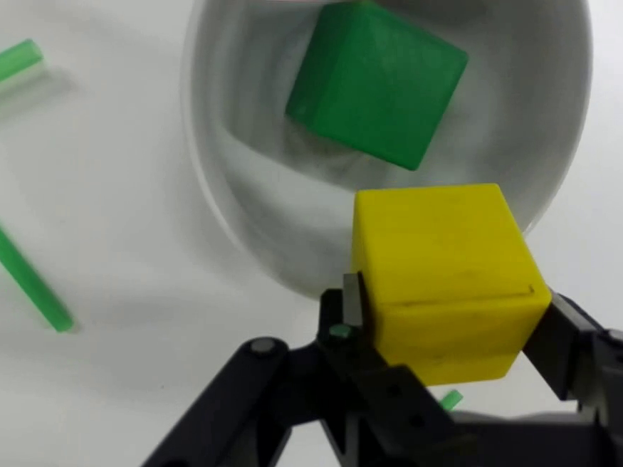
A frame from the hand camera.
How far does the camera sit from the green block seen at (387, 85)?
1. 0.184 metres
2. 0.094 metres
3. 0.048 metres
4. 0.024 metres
1
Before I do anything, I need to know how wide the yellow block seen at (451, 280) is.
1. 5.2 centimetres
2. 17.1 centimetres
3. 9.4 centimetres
1
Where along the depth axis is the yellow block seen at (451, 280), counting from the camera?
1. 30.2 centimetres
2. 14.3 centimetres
2
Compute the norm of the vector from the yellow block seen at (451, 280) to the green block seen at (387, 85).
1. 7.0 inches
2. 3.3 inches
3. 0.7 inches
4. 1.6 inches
2
